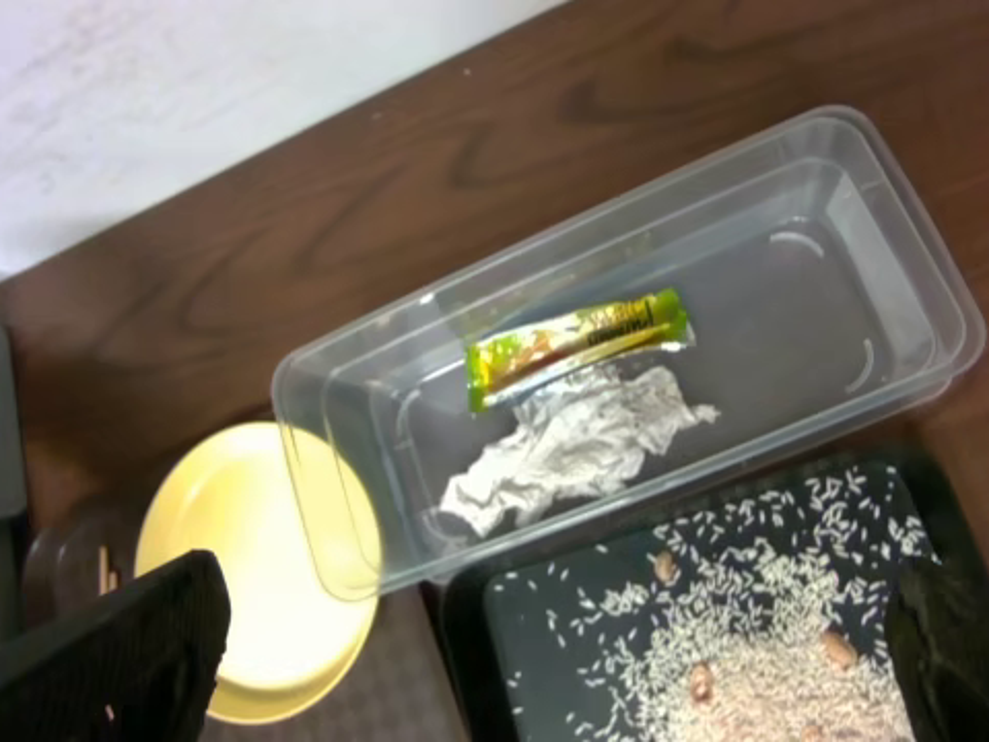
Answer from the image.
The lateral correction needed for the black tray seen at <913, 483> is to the right.
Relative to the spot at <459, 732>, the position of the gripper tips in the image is higher.
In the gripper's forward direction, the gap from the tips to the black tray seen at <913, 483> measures 22 centimetres.
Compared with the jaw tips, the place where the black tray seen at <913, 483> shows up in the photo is higher.
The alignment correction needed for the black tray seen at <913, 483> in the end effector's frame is 19 centimetres to the right and 13 centimetres down.
